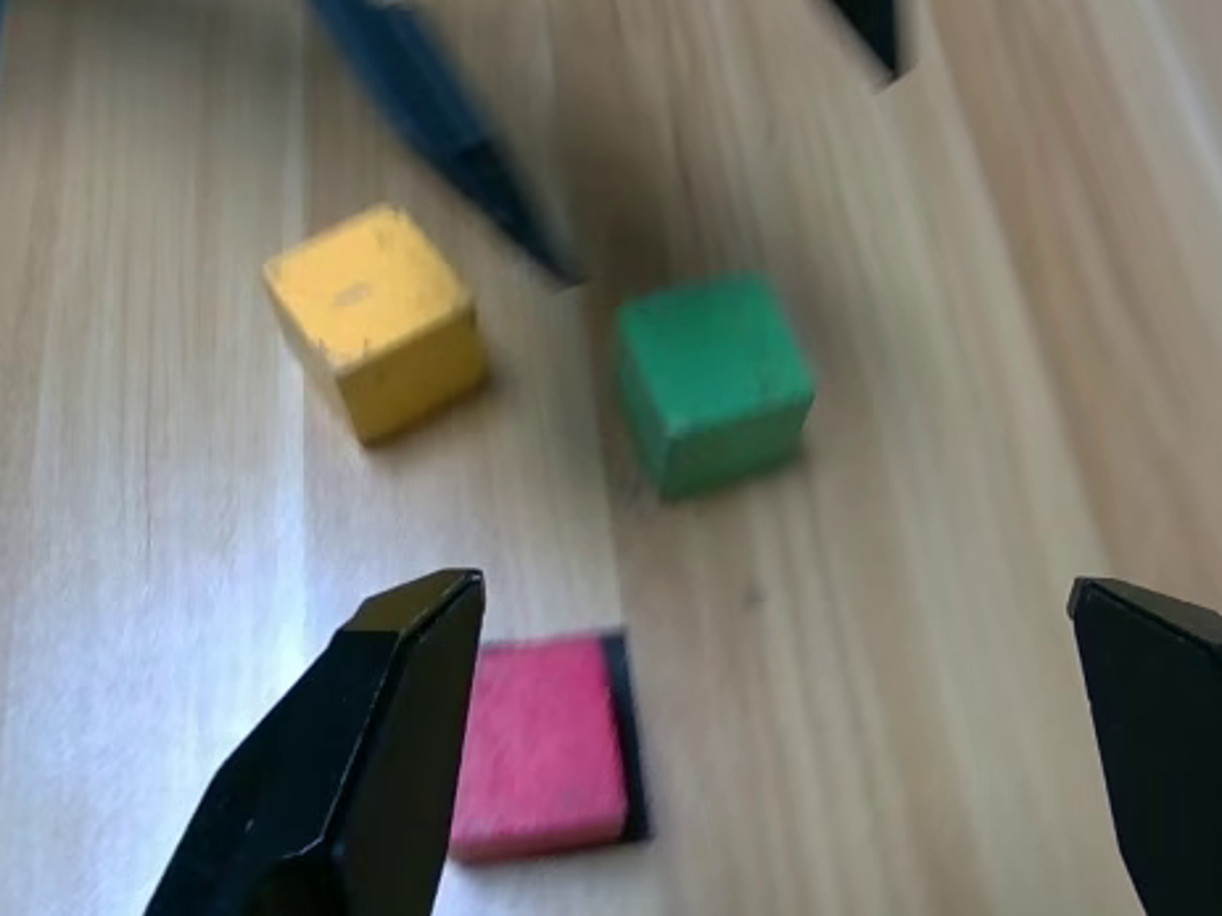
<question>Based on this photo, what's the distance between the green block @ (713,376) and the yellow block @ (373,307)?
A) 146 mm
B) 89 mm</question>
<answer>B</answer>
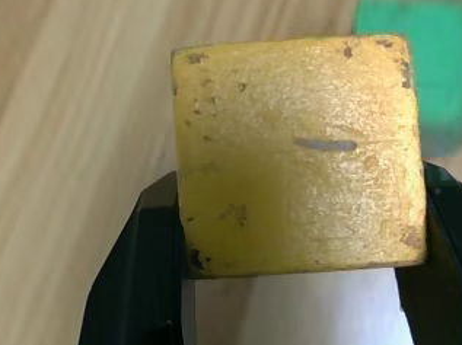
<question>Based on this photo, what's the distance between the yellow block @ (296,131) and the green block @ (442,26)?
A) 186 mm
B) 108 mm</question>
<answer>B</answer>
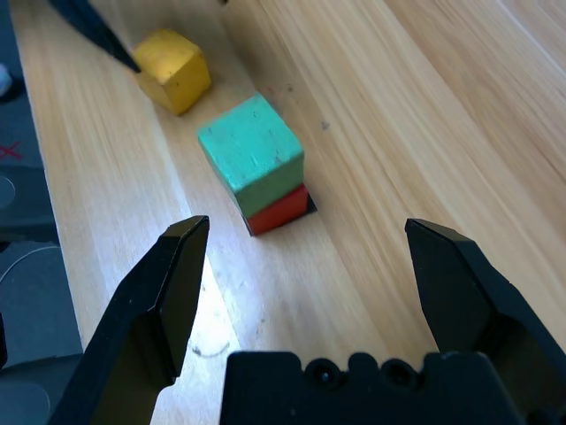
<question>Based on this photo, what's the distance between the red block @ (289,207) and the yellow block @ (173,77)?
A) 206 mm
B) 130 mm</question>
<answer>B</answer>
